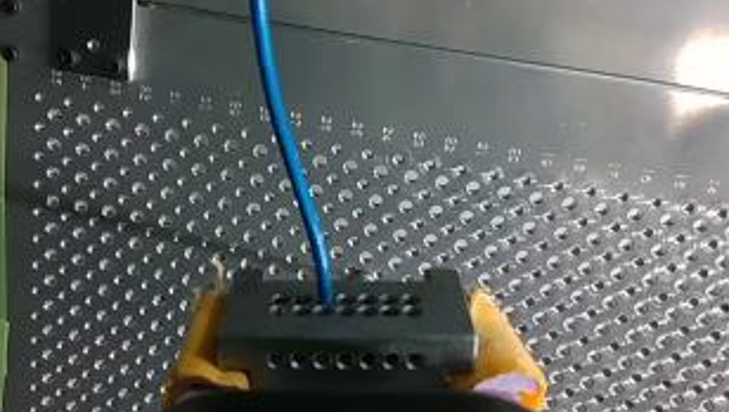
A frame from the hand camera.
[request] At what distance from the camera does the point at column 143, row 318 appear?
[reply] 19.8 in
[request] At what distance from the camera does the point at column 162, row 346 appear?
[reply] 20.0 in
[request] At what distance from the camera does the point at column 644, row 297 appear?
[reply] 18.4 in
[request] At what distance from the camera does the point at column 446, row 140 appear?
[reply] 17.7 in
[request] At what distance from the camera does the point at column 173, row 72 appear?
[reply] 17.8 in
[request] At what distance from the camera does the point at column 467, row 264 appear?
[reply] 18.6 in
